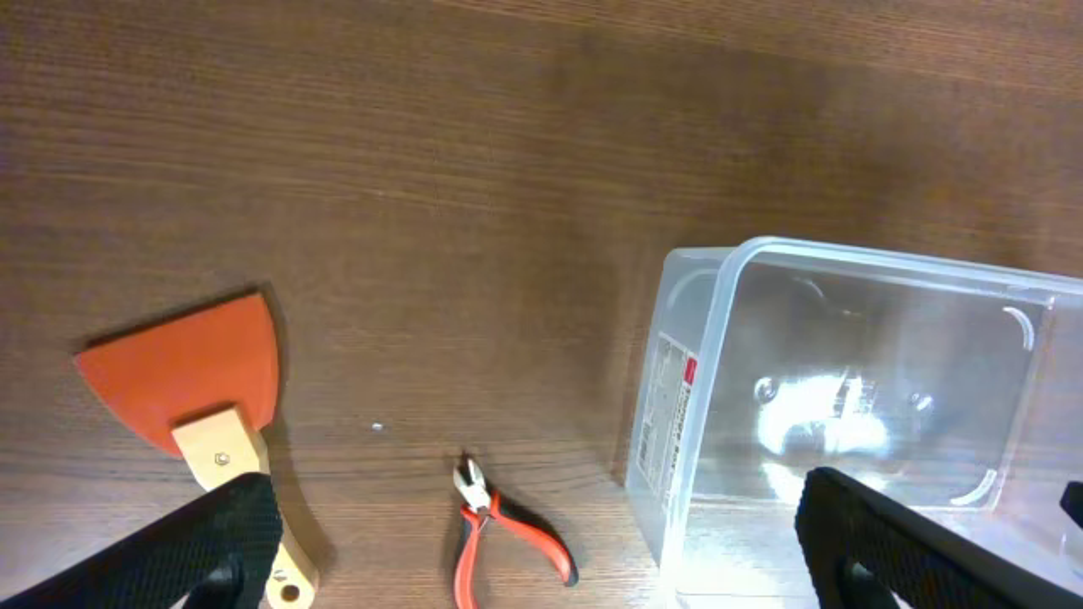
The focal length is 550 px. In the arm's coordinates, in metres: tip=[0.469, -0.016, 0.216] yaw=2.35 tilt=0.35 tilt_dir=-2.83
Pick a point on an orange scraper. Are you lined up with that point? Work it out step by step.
Orange scraper: pixel (181, 378)
Where the gripper would land: (476, 308)
Gap right in the picture: about -0.156 m
Gap up in the picture: about -0.034 m
Picture right, in the arm's axes = (cos(yaw), sin(yaw)) = (cos(2.35), sin(2.35)) = (-0.703, 0.711)
Picture up, in the arm's axes = (-sin(yaw), cos(yaw)) = (-0.711, -0.703)
Move = gap right * picture right + gap up * picture up = -0.156 * (-0.703, 0.711) + (-0.034) * (-0.711, -0.703) = (0.134, -0.087) m
Target = tip + move = (0.469, -0.016) + (0.134, -0.087) = (0.603, -0.103) m
Distance to move = sqrt(0.134^2 + (-0.087)^2) = 0.160 m
Lined up (within 0.02 m)? 0.160 >= 0.02, so no
